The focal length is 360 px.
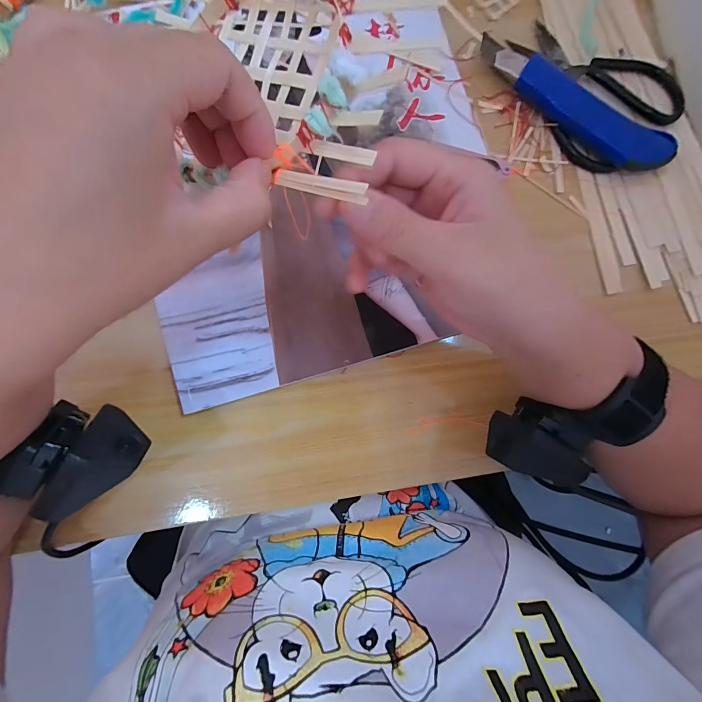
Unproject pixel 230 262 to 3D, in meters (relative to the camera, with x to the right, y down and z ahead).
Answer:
(-0.092, -0.068, 0.274)

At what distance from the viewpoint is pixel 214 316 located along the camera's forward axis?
0.874ft

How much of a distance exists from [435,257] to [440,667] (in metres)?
0.180

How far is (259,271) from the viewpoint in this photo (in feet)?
0.902

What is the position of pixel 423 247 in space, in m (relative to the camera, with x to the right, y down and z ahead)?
(0.032, -0.045, 0.159)

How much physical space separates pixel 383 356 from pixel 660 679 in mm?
214

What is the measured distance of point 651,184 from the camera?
309 mm

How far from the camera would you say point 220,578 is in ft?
0.687

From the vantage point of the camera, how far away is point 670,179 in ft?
1.000

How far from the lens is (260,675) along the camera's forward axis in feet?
0.512

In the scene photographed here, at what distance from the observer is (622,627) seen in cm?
17.9

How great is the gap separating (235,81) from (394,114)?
0.215 m

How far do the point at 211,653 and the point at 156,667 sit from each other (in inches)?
1.14

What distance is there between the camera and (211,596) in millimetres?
198

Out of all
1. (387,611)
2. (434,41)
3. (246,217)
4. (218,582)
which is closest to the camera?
(246,217)

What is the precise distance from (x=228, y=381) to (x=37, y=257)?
16.6cm

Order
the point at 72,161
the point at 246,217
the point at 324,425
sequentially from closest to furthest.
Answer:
the point at 72,161
the point at 246,217
the point at 324,425

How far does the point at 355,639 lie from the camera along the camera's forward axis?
171 mm

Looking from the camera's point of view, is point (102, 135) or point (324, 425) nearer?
point (102, 135)

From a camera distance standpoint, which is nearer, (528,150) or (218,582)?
(218,582)

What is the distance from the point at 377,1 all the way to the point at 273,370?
32.8 cm

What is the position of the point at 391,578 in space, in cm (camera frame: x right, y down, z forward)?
(2.2, 12.6, 19.8)

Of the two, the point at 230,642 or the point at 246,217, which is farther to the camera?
the point at 230,642
